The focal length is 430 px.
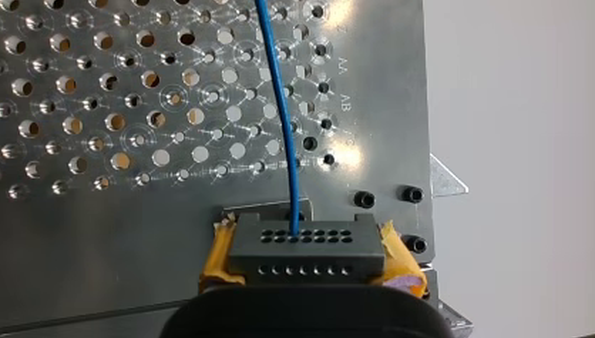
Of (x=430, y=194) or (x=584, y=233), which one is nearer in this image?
(x=430, y=194)

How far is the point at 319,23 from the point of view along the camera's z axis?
9.27 inches

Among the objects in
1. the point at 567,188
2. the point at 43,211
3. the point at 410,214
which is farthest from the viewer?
the point at 567,188

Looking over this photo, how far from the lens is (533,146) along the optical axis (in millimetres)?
286

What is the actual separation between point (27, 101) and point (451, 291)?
0.27 m

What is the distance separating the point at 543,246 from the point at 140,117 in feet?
0.91

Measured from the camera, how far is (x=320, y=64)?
0.24m

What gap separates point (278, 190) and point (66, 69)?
122mm

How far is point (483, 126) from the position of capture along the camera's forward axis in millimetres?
277

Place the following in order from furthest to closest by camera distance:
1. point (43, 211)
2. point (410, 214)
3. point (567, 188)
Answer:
point (567, 188) → point (410, 214) → point (43, 211)

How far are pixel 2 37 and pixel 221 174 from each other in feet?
0.40

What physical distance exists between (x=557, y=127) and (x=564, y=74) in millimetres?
35

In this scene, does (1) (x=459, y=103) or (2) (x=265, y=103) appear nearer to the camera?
(2) (x=265, y=103)

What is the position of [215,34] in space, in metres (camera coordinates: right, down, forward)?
(-0.043, -0.069, 0.225)

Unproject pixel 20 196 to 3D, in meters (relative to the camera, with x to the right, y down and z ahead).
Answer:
(-0.137, 0.013, 0.213)

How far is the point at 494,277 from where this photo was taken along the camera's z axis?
29.4 cm

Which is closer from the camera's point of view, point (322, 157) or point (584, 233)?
point (322, 157)

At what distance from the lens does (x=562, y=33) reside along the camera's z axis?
28.2cm

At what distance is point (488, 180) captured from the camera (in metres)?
0.28

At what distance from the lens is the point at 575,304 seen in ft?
1.04

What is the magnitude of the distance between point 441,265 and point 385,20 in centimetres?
16.0

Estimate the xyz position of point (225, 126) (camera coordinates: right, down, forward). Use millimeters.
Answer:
(-38, -23, 230)

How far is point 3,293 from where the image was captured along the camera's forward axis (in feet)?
0.70
